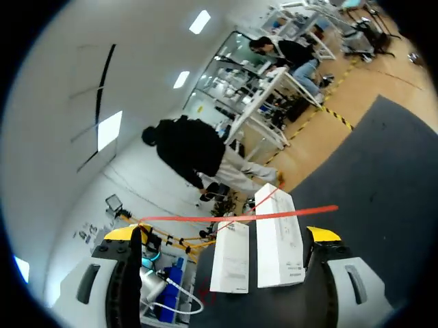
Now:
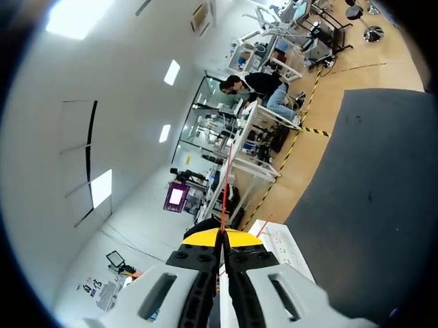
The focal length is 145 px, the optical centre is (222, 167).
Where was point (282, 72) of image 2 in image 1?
[316, 48]
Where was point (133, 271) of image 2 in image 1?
[129, 216]
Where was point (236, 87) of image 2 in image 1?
[266, 49]
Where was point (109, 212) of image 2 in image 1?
[113, 154]
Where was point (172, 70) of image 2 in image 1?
[200, 19]
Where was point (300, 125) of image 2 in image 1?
[321, 103]
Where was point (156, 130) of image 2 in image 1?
[172, 76]
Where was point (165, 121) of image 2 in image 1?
[184, 67]
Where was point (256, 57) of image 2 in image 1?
[294, 26]
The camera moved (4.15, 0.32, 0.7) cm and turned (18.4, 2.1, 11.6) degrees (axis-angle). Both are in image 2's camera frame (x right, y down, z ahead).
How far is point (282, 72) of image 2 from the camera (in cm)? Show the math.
Same point in image 1: (316, 48)
Lens distortion: too large to triangulate
Depth by eye: about 282.6 cm
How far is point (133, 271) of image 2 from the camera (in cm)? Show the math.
Same point in image 1: (129, 216)
Lens distortion: too large to triangulate
Depth by eye: about 131.0 cm
